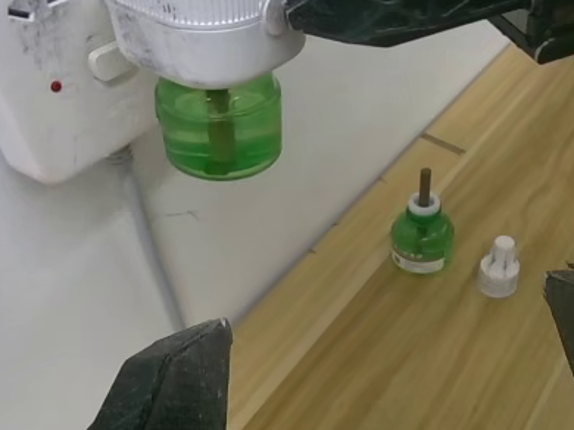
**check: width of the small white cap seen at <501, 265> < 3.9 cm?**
Yes

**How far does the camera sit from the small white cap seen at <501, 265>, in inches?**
16.1 in

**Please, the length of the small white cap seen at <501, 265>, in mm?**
44 mm

